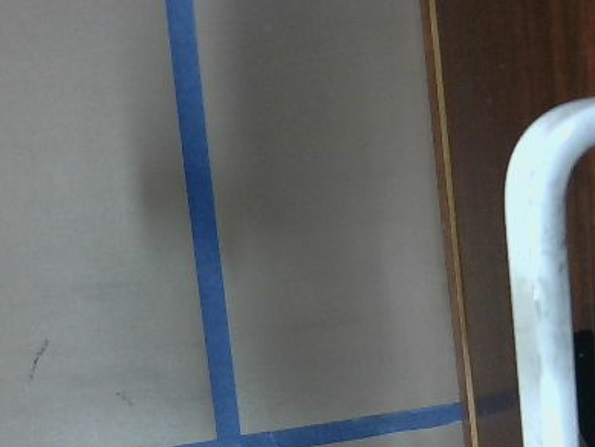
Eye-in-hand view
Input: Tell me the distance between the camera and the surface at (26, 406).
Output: I'd say 12.0 in.
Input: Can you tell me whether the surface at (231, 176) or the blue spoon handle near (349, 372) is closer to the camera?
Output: This photo doesn't show any blue spoon handle.
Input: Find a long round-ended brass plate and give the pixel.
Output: This image doesn't seem to have a long round-ended brass plate in it.
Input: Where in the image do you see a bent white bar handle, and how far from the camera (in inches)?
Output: (543, 357), 6.0 in
